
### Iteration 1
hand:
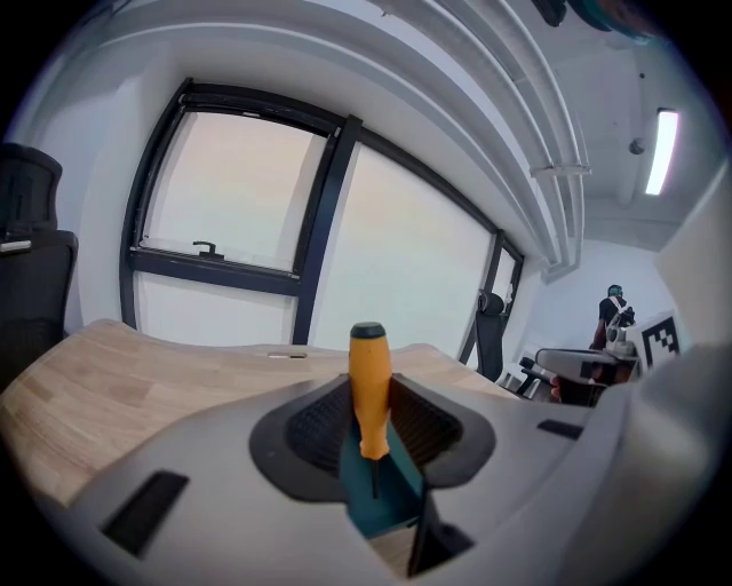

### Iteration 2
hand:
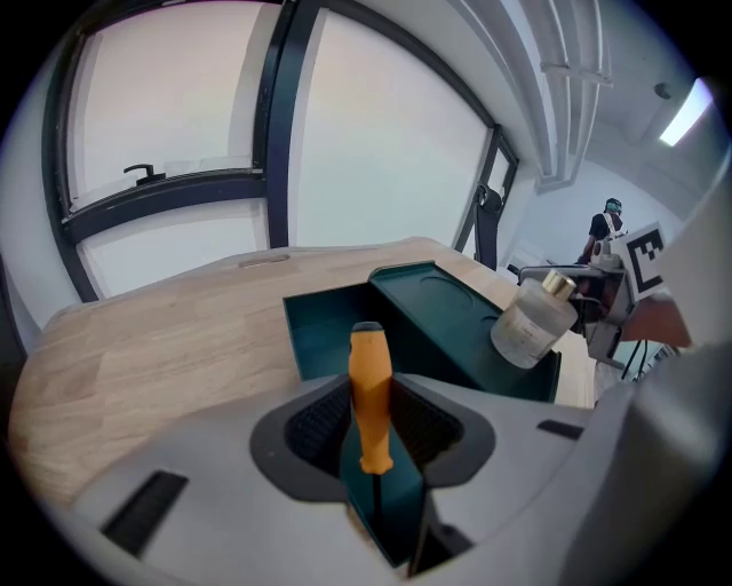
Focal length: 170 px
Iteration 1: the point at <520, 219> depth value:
106 centimeters
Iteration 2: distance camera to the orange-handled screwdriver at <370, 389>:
10 centimeters
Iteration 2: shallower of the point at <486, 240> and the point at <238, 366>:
The point at <238, 366>
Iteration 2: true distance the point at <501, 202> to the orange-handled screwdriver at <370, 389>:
141 centimeters
